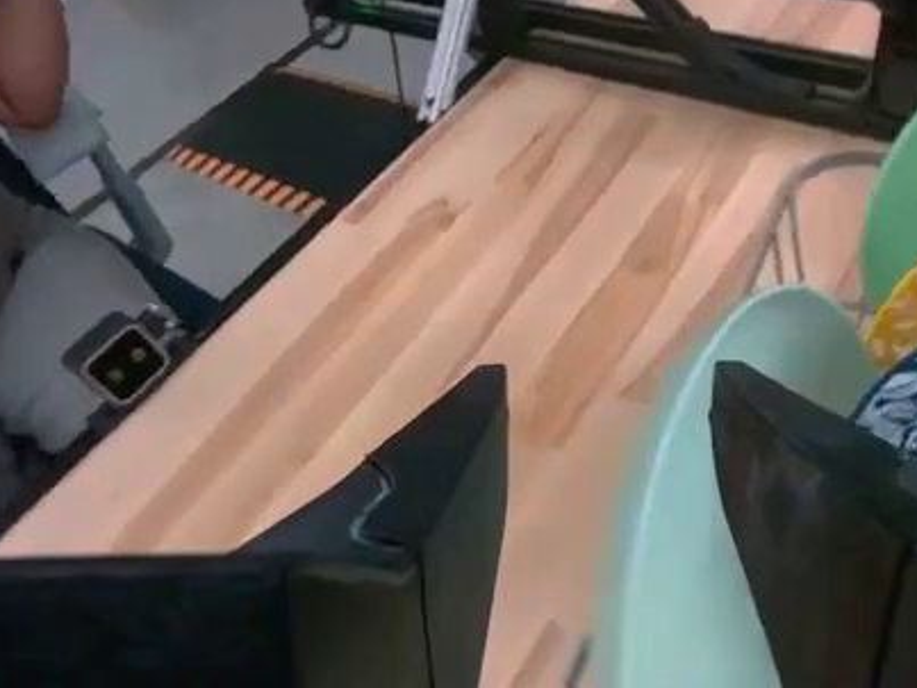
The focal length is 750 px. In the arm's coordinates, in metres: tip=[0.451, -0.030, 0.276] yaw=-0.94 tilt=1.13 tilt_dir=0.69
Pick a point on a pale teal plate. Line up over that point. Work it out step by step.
Pale teal plate: pixel (690, 484)
Spot straight below the gripper: (661, 645)
Error right in the image ≈ 0.012 m
Error up in the image ≈ 0.040 m
Image right, in the arm's axes = (cos(yaw), sin(yaw)) = (cos(-0.94), sin(-0.94)) = (0.590, -0.808)
Image up, in the arm's axes = (-sin(yaw), cos(yaw)) = (0.808, 0.590)
Move = error right × image right + error up × image up = 0.012 × (0.590, -0.808) + 0.040 × (0.808, 0.590) = (0.039, 0.014) m
Target = tip + move = (0.451, -0.030) + (0.039, 0.014) = (0.490, -0.016) m
Distance to move = √(0.039² + 0.014²) = 0.041 m
Already lined up (within 0.02 m)? 0.041 ≥ 0.02, so no
